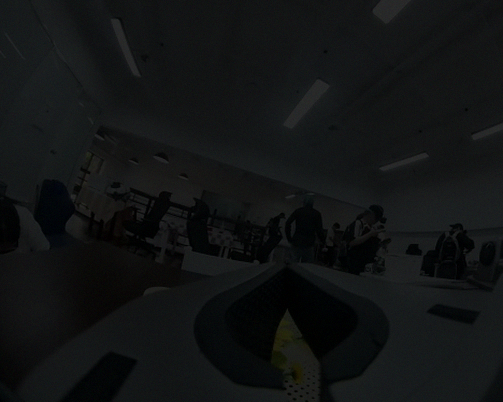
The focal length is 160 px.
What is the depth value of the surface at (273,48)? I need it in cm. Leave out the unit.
189

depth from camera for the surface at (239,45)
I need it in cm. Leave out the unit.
203

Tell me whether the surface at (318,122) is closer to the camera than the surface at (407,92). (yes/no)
No.

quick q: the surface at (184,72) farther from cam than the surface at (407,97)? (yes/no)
Yes.

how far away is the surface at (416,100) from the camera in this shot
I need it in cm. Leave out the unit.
148

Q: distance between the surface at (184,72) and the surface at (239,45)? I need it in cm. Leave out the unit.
152

